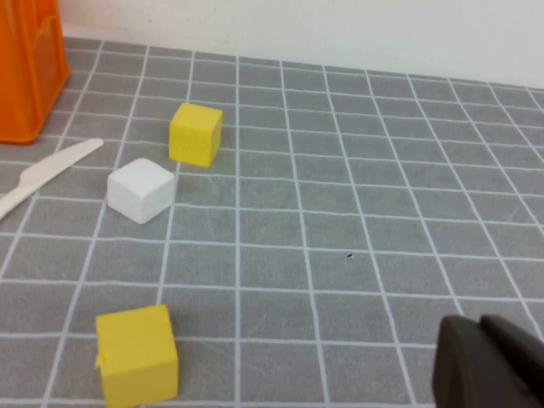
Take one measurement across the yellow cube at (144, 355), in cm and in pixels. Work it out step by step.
Real size ~ 3.7 cm
Endpoints: (96, 364), (176, 350)
Size in pixels = sqrt((176 - 96)**2 + (364 - 350)**2) = 81 px
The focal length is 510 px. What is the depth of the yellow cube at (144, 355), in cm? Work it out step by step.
Distance from the camera = focal length * real size / size in pixels = 510 * 3.7 / 81 = 23.3 cm
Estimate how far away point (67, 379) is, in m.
0.274
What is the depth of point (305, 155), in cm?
46.3
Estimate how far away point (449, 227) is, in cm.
41.3
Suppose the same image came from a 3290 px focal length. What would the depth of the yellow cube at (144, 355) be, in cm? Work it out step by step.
Distance from the camera = focal length * real size / size in pixels = 3290 * 3.7 / 81 = 150.3 cm
